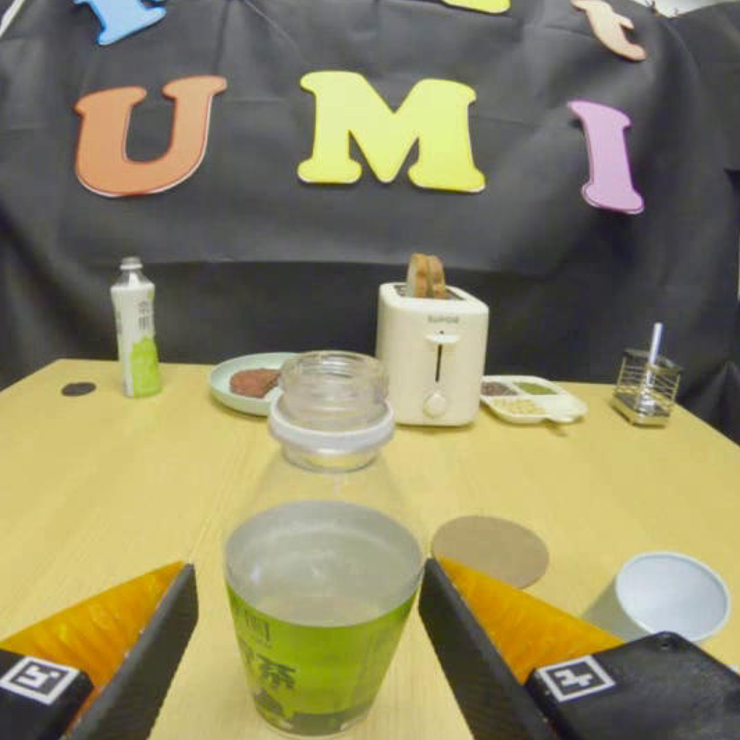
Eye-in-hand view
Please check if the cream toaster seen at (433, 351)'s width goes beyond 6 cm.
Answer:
Yes
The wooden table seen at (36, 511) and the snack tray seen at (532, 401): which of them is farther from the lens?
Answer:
The snack tray
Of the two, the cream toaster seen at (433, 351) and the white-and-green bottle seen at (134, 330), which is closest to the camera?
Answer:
The cream toaster
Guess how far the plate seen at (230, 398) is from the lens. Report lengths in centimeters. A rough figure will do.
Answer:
55 cm
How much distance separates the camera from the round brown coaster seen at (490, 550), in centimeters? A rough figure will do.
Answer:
28 cm
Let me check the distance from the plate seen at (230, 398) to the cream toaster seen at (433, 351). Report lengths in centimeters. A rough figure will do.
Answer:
25 cm
